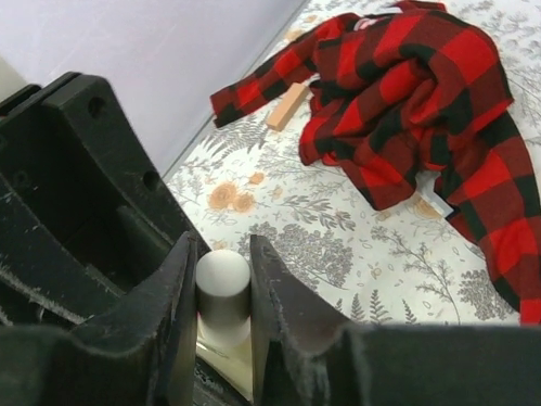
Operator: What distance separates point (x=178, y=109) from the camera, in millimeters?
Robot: roughly 803 millimeters
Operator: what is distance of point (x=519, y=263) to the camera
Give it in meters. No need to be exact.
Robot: roughly 0.39 meters
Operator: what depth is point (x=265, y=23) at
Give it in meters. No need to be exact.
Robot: roughly 0.85 meters
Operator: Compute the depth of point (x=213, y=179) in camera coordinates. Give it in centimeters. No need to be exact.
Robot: roughly 68 centimeters
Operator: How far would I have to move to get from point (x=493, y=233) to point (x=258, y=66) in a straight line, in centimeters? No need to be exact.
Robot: roughly 51 centimeters
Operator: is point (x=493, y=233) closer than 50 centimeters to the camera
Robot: yes
